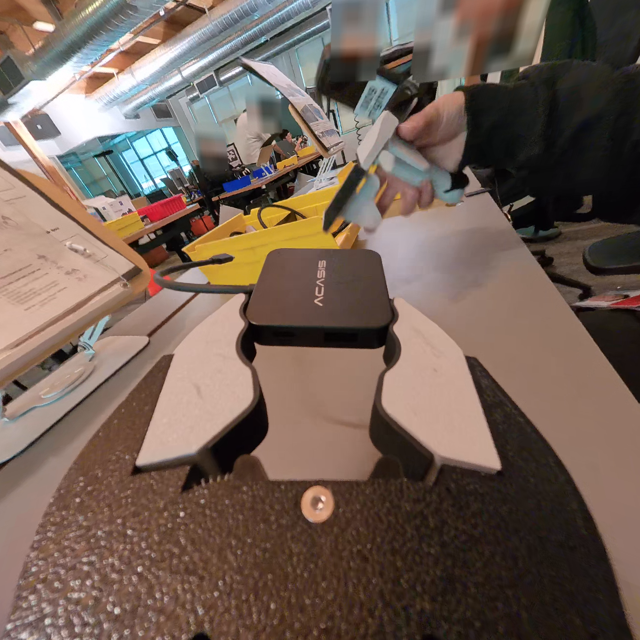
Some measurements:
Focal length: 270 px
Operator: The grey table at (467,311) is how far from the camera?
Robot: Approx. 282 mm.
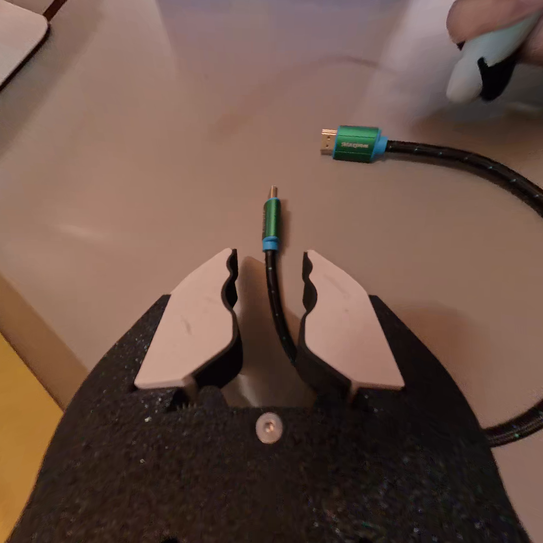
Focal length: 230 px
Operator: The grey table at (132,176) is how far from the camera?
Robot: Approx. 190 mm.
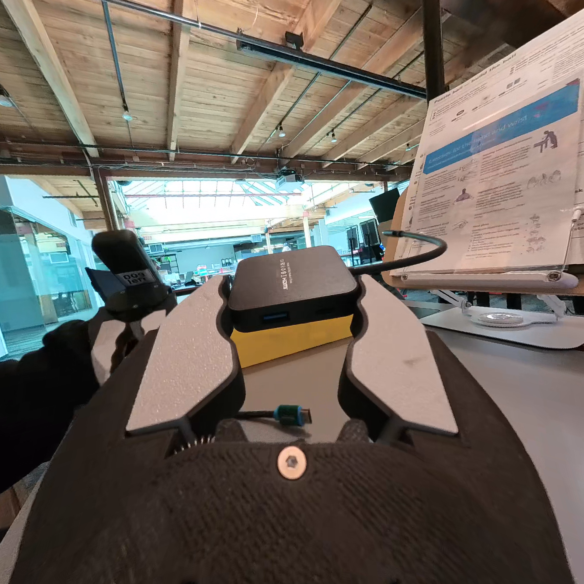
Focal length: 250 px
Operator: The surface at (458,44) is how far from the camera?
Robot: Approx. 3372 mm.
